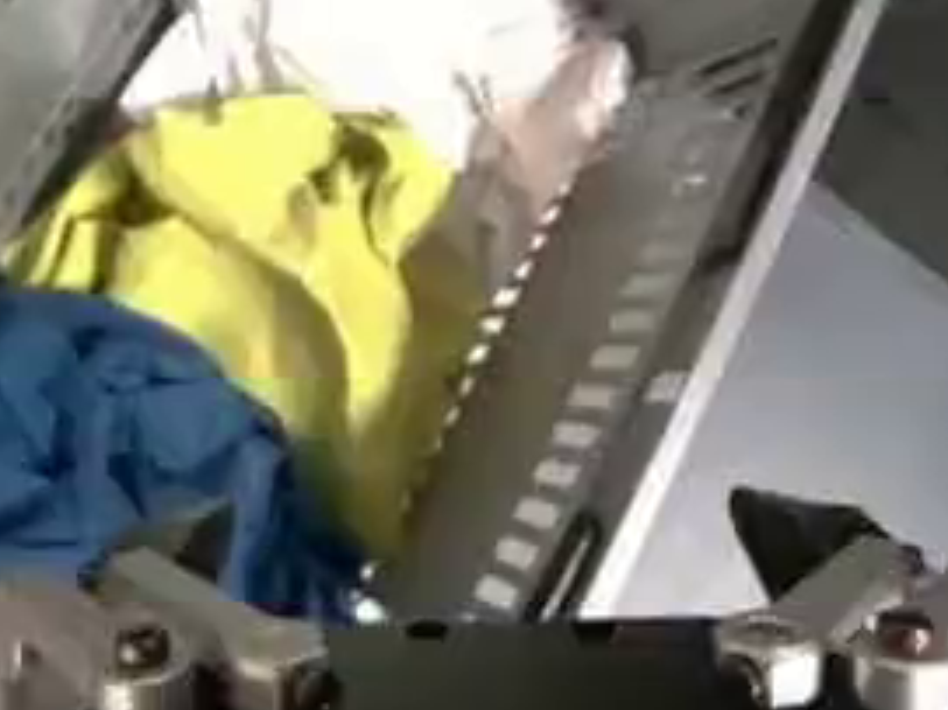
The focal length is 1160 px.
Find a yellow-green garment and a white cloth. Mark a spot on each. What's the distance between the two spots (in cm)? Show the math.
Yellow-green garment: at (250, 211), depth ≈ 48.1 cm
White cloth: at (383, 1), depth ≈ 55.0 cm
Gap in the image plane ≈ 11.5 cm
Depth gap = 55.0 - 48.1 = 6.9 cm
Distance = sqrt(gap in the image plane^2 + depth gap^2) = sqrt(11.5^2 + 6.9^2) = 13.4 cm
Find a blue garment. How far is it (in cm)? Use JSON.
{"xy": [85, 435], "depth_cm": 46.7}
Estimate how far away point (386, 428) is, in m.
0.501
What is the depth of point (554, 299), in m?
0.511
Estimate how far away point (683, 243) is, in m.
0.437
